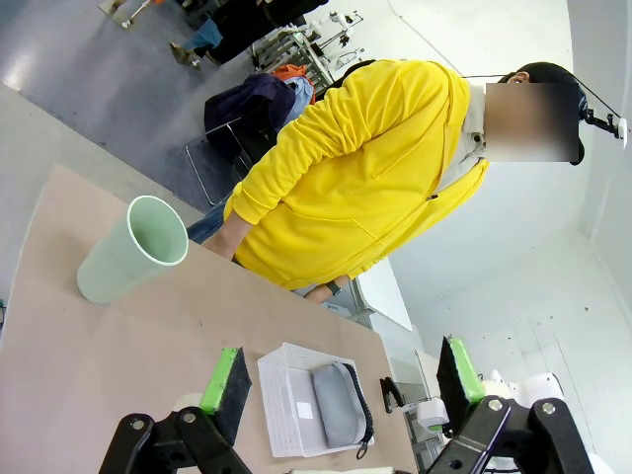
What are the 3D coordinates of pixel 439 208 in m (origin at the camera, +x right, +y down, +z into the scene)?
(0.283, -0.111, 0.829)

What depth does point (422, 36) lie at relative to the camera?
390.9cm

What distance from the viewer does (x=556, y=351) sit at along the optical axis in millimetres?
2847

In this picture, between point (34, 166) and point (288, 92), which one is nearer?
point (34, 166)

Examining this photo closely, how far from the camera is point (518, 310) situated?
3276 mm

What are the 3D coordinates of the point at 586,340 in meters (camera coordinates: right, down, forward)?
(2.510, 0.818, 2.694)

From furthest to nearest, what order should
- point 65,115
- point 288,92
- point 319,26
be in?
point 319,26 → point 288,92 → point 65,115

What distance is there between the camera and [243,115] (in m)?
2.21

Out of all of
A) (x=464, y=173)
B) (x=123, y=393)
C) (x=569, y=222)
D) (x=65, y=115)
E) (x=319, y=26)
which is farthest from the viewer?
(x=319, y=26)

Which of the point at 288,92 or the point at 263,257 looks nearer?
the point at 263,257

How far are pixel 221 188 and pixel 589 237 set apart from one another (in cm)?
368.9

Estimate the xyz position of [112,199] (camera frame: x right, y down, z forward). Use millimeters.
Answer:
(-351, -91, 517)

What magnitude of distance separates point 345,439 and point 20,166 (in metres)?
1.68

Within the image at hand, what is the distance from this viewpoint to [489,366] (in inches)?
126.68

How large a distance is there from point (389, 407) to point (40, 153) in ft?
6.06

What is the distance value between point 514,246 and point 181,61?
3.83 m

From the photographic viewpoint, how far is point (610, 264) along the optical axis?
9.160 feet

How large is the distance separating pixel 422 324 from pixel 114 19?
4312 mm

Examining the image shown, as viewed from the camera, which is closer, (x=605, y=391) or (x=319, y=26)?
(x=605, y=391)

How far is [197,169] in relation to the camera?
240.6 centimetres

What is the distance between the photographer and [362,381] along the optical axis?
3.314 feet

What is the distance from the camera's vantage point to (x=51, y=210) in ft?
1.31

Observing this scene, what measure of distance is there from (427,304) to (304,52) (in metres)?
3.39
